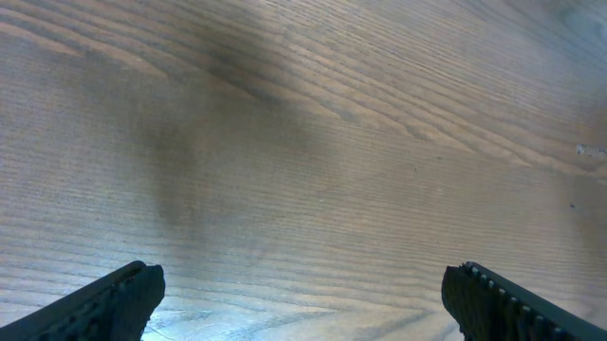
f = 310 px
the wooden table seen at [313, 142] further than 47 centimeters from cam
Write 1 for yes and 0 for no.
0
